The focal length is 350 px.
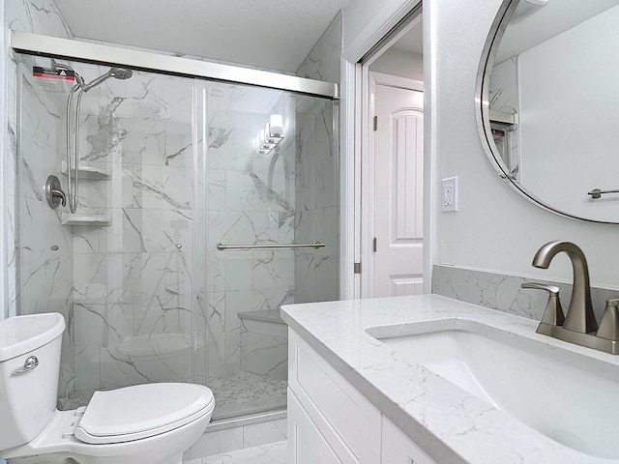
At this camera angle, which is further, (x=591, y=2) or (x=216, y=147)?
(x=216, y=147)

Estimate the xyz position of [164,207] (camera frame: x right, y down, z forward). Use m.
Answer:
(-0.78, -0.13, 1.88)

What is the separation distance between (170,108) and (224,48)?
84 centimetres

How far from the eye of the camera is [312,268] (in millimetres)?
2172

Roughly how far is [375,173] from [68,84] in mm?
1693

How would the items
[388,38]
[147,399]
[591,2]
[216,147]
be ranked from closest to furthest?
[591,2]
[147,399]
[388,38]
[216,147]

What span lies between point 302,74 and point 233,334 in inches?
76.9

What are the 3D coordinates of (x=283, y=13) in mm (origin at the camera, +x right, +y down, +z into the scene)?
(-148, -1262, 1991)

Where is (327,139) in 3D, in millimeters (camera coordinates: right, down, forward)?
(110, -567, 2121)

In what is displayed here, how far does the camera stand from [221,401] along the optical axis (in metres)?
1.87

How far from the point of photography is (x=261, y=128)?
2.05m

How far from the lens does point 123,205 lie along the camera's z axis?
1.82 meters

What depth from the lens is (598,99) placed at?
2.38 ft

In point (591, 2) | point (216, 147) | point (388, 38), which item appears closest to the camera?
point (591, 2)

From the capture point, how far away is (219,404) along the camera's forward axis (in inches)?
73.0

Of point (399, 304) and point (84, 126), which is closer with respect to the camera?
point (399, 304)

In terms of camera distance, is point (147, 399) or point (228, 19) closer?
point (147, 399)

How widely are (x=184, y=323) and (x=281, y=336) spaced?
1.87 ft

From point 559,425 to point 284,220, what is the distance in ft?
5.56

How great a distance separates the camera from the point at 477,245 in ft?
3.35

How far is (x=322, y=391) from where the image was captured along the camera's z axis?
721mm

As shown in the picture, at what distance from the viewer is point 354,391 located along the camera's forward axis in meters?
0.57

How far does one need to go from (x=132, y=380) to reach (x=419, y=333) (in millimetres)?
1650
